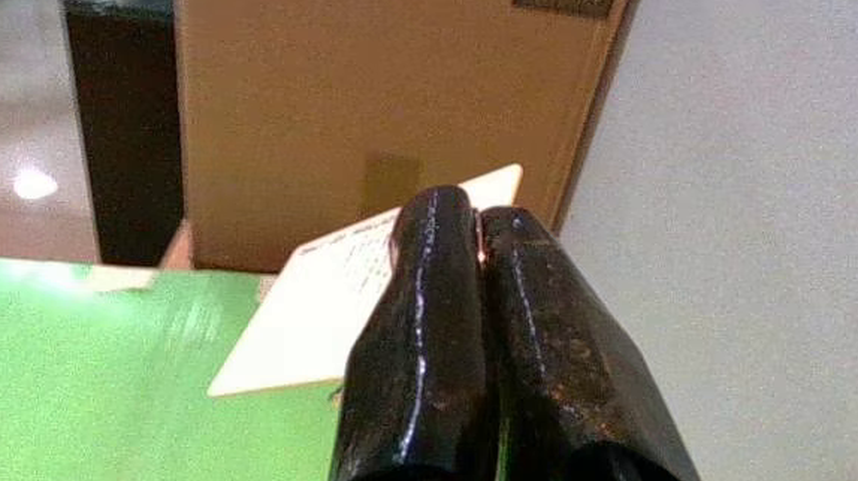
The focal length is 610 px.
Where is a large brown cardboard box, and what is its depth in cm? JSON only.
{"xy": [399, 14], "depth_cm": 42.9}
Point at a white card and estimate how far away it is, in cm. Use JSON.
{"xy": [299, 338], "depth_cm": 14.9}
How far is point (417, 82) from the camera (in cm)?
45.7
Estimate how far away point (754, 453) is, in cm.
29.4
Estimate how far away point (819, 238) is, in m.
0.27
